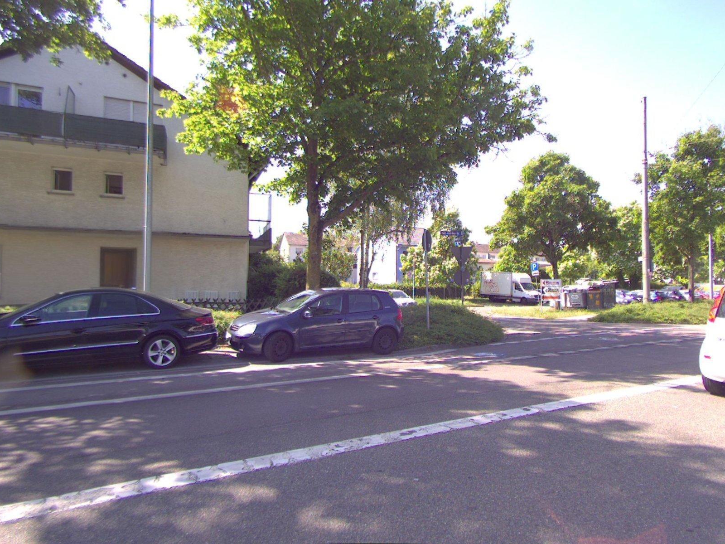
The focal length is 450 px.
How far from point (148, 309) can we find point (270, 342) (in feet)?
7.67

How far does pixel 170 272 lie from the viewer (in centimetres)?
1755

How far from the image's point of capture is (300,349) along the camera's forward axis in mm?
10283

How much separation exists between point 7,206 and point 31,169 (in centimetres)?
147

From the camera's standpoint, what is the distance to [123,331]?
810cm

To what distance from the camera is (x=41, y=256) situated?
16159 mm

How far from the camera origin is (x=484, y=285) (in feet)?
158

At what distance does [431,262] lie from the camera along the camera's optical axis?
162 feet

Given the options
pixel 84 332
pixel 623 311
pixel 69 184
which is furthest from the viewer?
pixel 623 311

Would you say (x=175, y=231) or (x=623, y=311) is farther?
(x=623, y=311)

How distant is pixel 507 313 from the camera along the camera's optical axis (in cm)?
2393

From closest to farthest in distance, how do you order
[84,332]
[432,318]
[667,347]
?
[84,332]
[667,347]
[432,318]

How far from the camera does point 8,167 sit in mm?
15803

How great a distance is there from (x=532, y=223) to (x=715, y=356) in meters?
23.0

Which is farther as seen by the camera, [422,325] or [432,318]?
[432,318]

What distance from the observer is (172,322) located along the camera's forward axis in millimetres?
8509

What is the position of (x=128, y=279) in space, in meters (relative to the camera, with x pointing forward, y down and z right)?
(17.03, 0.28, -8.79)

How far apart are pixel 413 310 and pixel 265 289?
8.18m

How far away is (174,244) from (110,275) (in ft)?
8.08

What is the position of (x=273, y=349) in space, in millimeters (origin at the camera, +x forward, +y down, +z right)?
(9379, 1564, -1858)

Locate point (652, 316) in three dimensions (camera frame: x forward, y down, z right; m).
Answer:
(20.05, 1.95, 13.31)

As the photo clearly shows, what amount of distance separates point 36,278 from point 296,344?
12290mm
